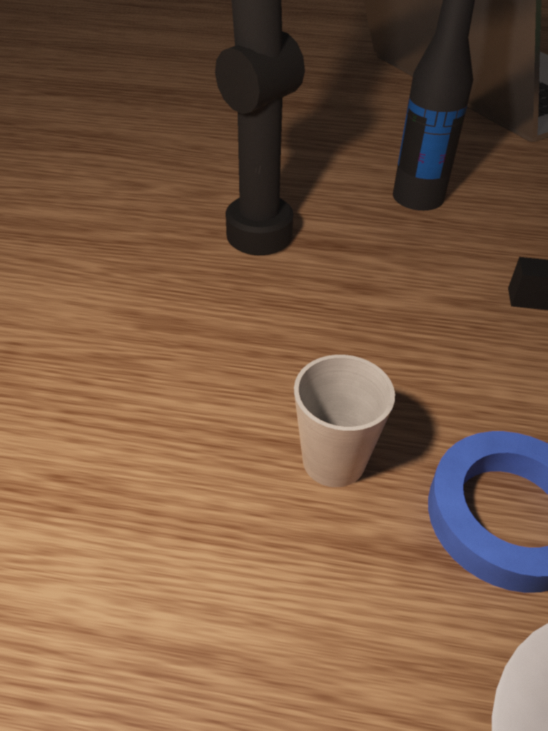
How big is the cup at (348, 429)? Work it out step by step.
True size ~ 9.4 cm
Edge pixels: (339, 355), (355, 480)
Apparent size = sqrt((355 - 339)**2 + (480 - 355)**2) = 126 px
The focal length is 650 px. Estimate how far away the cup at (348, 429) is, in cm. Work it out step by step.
Distance = focal length * true size / apparent size = 650 * 9.4 / 126 = 48.5 cm
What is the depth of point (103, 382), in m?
0.550
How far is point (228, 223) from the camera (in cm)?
66.4
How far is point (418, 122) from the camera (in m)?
0.672
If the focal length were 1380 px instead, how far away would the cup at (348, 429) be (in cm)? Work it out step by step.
Distance = focal length * true size / apparent size = 1380 * 9.4 / 126 = 103.0 cm
